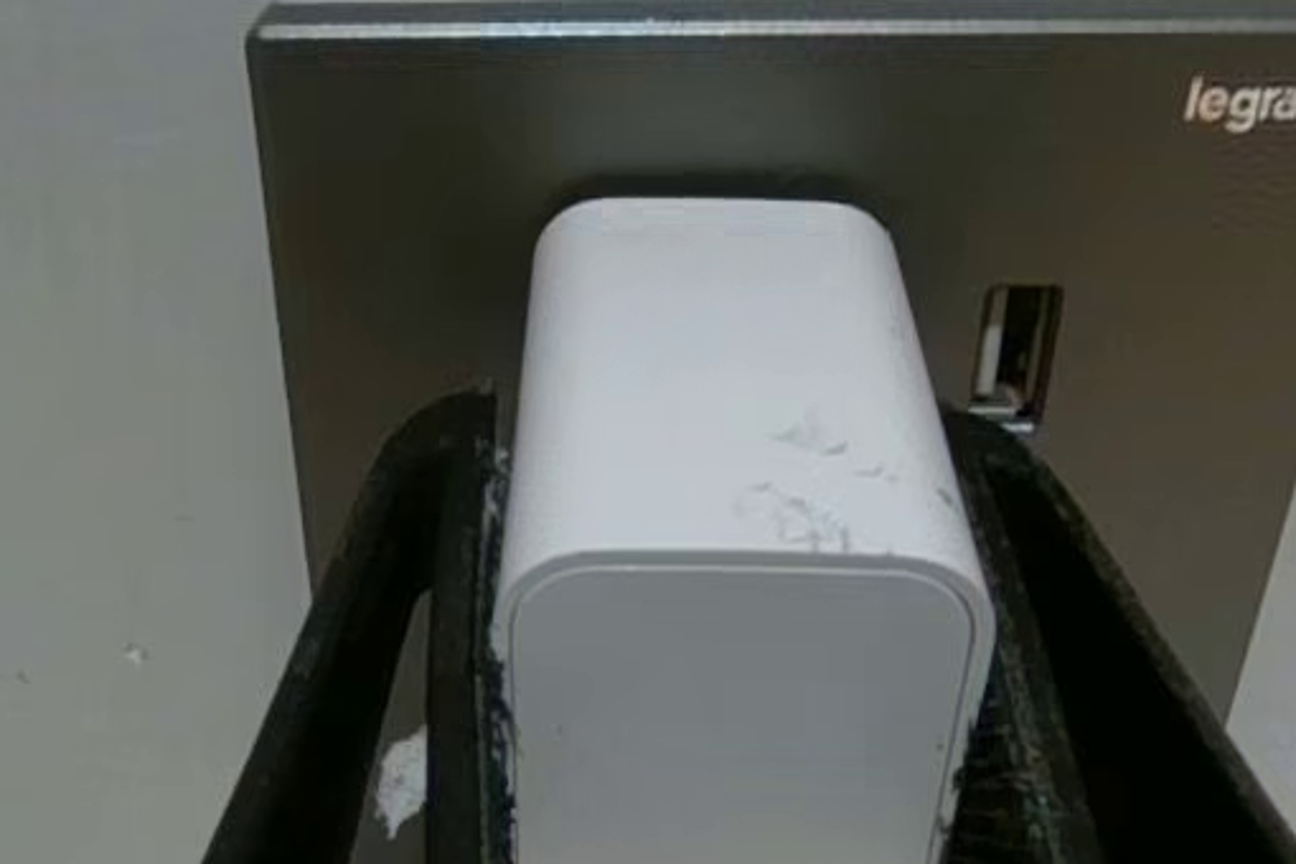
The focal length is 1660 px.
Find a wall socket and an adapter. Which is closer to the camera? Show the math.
Wall socket: pixel (1172, 250), depth ≈ 13.9 cm
Adapter: pixel (733, 656), depth ≈ 9.8 cm
Comparison: 9.8 < 13.9
Closer: adapter
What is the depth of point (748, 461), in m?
0.10
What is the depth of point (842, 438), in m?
0.10
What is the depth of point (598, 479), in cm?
10.0
